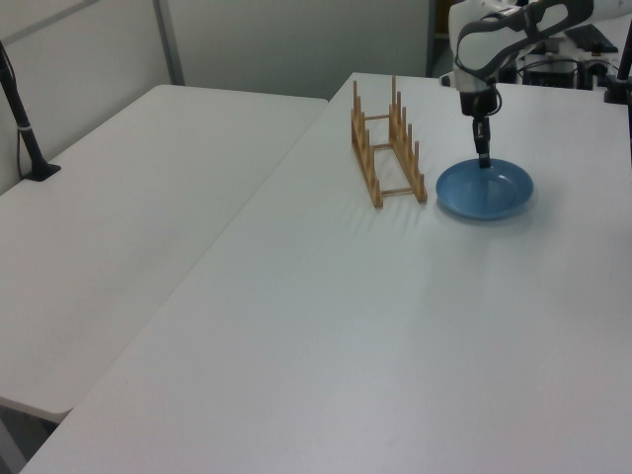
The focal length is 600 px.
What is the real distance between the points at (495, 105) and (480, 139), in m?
0.080
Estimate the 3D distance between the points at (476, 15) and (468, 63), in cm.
13.2
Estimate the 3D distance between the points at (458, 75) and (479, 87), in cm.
5.0
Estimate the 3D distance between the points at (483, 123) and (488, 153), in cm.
8.5
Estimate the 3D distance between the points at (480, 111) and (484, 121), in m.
0.025
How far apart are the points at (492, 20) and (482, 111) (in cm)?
21.2
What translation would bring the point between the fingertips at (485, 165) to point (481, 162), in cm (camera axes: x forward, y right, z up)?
-1.1, -1.2, 0.5
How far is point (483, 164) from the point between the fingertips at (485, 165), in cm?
1.9
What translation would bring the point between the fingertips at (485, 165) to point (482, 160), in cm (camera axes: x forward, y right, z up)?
-2.1, -1.2, 0.9
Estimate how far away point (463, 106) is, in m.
1.284
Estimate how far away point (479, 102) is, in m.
1.258
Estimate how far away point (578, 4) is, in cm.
96.3
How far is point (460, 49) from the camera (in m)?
1.116
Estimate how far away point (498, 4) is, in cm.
116.4
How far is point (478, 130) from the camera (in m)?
1.276
